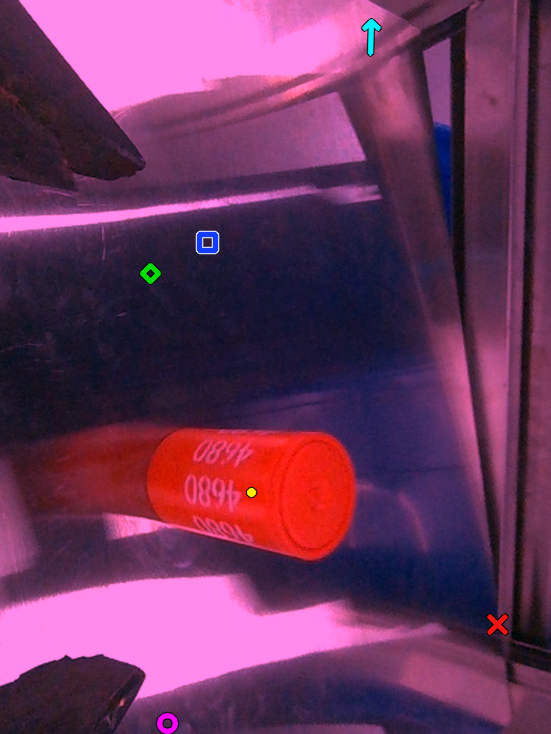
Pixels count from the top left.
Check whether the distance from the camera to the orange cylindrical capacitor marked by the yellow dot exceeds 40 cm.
No

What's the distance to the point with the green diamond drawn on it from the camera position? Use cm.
About 26.9 cm

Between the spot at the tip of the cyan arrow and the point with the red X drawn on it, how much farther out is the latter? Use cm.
About 11.1 cm

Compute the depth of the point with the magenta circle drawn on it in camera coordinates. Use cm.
About 26.5 cm

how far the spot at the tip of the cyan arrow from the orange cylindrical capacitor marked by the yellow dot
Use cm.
About 39.6 cm

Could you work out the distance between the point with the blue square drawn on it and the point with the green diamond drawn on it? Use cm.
About 4.4 cm

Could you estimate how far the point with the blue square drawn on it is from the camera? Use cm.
About 29.9 cm

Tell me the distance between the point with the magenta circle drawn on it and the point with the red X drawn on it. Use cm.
About 39.9 cm

